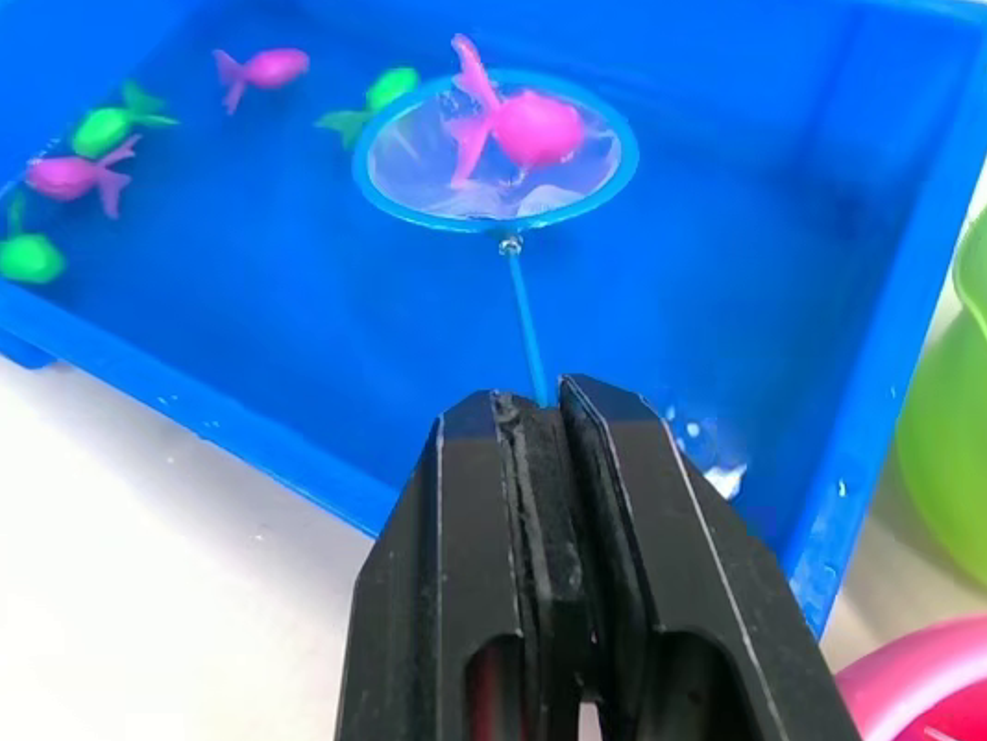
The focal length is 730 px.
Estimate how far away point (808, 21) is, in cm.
21.4
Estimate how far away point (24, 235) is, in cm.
26.1
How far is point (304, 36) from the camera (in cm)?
29.8
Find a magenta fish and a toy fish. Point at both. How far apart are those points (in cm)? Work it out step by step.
Magenta fish: at (56, 176), depth ≈ 26.2 cm
Toy fish: at (104, 128), depth ≈ 27.2 cm
Gap in the image plane ≈ 2.4 cm
Depth gap = 27.2 - 26.2 = 1.0 cm
Total distance = sqrt(gap in the image plane^2 + depth gap^2) = sqrt(2.4^2 + 1.0^2) = 2.6 cm
